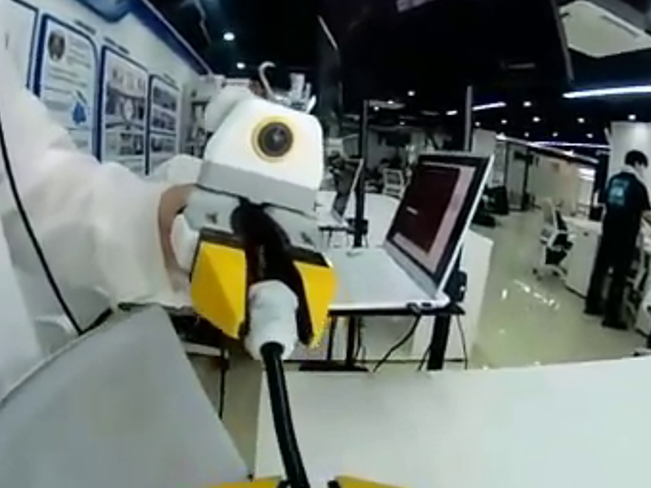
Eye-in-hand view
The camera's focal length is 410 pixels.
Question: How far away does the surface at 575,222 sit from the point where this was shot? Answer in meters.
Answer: 3.71 meters

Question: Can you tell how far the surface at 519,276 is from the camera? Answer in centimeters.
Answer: 413 centimeters

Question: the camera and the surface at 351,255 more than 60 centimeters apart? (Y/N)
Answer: Y

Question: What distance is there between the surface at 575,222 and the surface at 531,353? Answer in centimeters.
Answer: 210 centimeters

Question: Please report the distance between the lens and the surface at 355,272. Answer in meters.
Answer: 0.75 meters

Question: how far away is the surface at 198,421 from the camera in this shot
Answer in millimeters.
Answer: 367 millimeters

